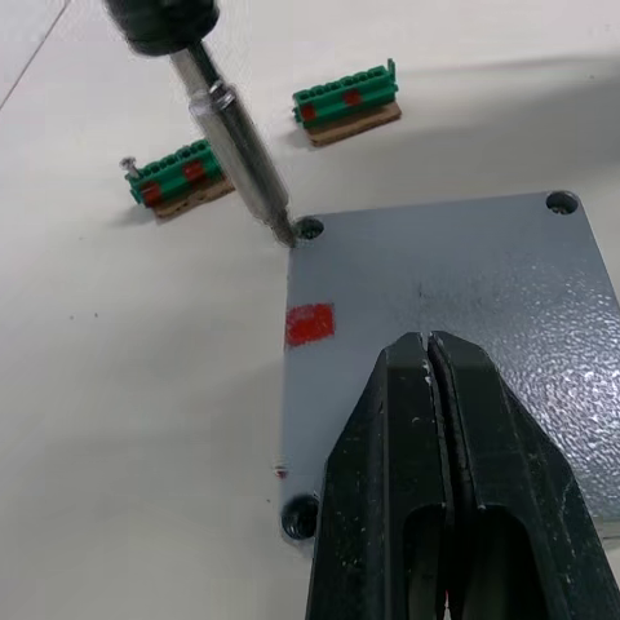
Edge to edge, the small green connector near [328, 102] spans 0.014 m.
